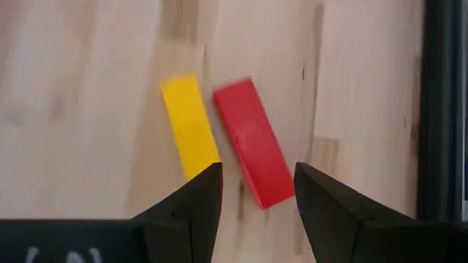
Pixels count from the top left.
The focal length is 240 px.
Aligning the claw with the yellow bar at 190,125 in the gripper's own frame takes 4 cm left and 0 cm up.
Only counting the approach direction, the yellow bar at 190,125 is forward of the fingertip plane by 5 cm.
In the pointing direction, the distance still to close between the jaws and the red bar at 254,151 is 5 cm.
